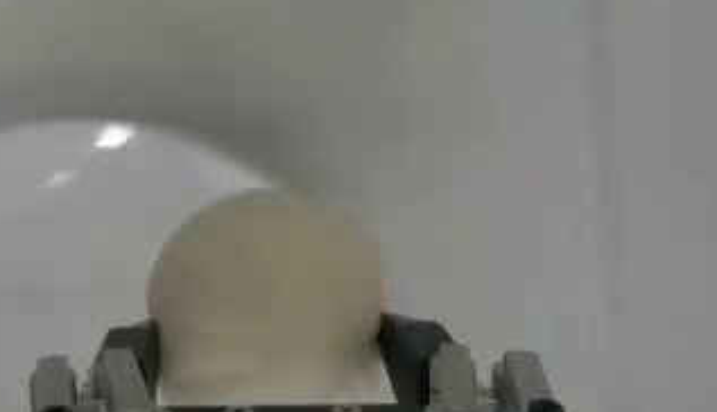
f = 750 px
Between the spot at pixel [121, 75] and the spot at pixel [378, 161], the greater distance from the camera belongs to the spot at pixel [378, 161].
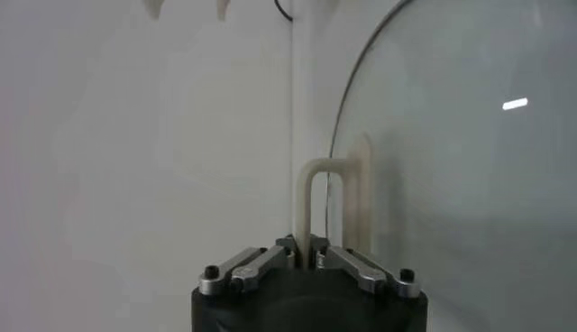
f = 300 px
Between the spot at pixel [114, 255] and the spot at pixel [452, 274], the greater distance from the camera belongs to the spot at pixel [114, 255].
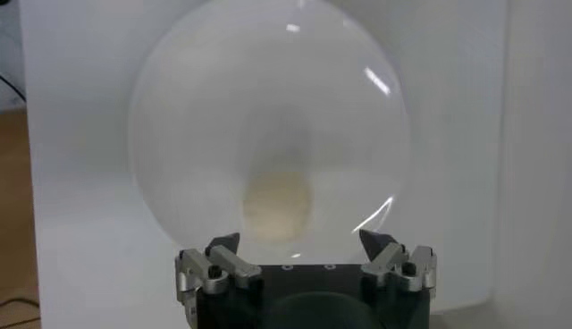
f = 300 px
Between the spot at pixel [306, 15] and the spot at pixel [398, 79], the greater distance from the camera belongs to the spot at pixel [398, 79].
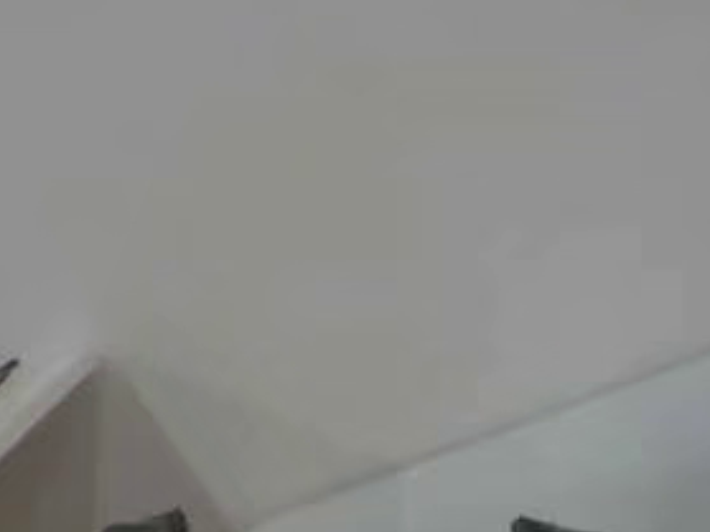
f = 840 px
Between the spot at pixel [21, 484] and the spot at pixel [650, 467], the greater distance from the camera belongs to the spot at pixel [21, 484].
